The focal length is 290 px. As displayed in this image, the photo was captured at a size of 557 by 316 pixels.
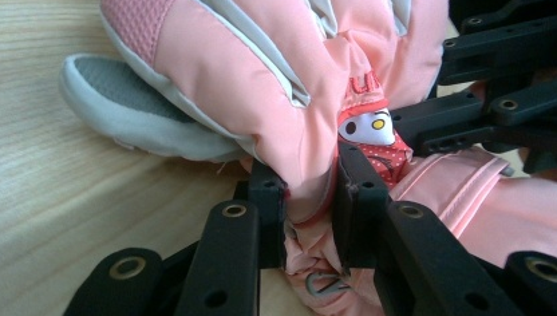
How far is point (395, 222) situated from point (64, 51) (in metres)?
0.129

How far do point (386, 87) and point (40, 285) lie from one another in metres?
0.127

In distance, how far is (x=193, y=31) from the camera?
69 mm

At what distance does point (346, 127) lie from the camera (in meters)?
0.100

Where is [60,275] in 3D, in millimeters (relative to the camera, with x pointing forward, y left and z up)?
(90, 68, -37)

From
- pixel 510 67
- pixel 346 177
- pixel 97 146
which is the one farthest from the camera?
pixel 510 67

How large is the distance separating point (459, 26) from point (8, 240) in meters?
0.208

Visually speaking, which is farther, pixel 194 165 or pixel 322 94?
pixel 194 165

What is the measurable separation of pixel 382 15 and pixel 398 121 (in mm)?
33

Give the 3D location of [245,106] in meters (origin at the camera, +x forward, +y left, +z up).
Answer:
(0.075, 0.008, 0.013)

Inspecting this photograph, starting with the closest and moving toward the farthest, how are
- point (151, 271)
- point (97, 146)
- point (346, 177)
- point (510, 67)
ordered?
point (151, 271), point (346, 177), point (97, 146), point (510, 67)

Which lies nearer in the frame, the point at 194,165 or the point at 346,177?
the point at 346,177

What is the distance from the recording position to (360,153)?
0.091 metres

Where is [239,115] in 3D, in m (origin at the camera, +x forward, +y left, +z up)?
(0.076, 0.010, 0.011)

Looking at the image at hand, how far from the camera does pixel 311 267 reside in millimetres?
104

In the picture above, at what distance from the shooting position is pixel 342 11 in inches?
3.42

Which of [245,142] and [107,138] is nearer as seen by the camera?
[245,142]

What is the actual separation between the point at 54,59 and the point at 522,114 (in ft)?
0.547

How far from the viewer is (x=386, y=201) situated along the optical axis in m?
0.075

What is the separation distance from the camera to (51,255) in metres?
0.090

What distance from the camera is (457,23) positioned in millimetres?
151

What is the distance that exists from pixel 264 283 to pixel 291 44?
0.294ft

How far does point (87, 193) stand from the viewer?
0.100 meters
